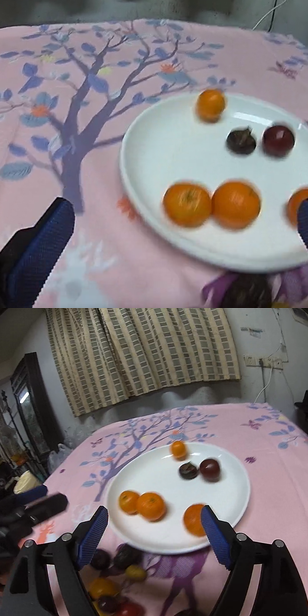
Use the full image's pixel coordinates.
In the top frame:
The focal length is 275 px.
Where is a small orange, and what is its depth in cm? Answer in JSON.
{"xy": [211, 106], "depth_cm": 34.8}
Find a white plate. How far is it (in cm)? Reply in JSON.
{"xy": [170, 152], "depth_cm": 31.1}
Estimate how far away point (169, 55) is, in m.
0.513
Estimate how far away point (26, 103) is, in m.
0.346
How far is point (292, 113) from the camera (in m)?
0.427
